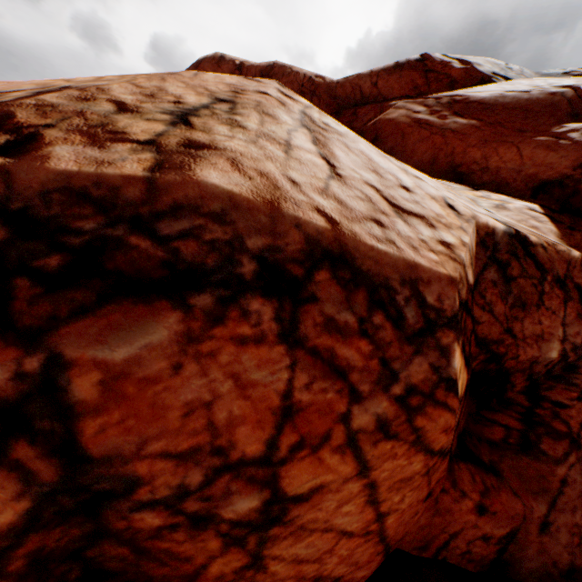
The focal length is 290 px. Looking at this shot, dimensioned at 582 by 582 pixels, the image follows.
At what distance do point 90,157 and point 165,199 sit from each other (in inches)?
28.7

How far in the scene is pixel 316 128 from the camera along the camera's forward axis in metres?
4.32

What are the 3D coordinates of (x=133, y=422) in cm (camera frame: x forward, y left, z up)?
(226, 122, -102)

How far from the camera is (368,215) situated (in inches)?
136

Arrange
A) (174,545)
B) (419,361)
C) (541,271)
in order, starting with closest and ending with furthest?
(174,545), (419,361), (541,271)

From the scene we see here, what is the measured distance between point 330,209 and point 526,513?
5411 mm

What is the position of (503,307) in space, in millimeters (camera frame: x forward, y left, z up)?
(4871, -3554, -282)

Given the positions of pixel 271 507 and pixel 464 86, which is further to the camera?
pixel 464 86

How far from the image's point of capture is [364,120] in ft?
40.3

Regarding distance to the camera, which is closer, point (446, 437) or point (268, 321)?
point (268, 321)

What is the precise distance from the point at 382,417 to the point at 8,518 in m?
3.10

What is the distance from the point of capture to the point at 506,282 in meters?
4.96

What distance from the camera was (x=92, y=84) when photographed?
3857mm

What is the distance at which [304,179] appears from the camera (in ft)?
10.7

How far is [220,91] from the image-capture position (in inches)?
161

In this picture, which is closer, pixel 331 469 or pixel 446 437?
pixel 331 469

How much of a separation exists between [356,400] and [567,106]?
12.2 m

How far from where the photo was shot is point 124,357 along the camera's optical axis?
2254 mm

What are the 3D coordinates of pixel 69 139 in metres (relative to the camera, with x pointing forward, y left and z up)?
(2.59, 1.97, 1.35)

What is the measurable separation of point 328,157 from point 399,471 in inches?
153

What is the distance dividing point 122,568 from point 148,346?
1973mm

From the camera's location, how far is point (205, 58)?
17.4 m

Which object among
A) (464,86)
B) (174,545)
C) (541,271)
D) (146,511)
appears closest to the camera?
(146,511)
